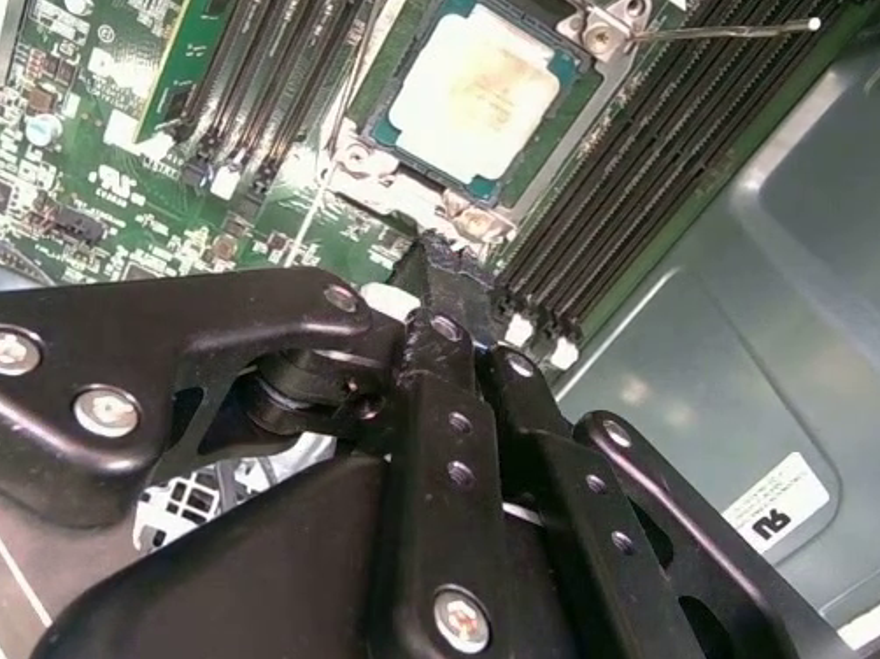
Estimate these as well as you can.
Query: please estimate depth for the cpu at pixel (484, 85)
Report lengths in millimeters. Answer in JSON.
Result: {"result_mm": 214}
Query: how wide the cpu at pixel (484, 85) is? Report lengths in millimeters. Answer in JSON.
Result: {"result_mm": 44}
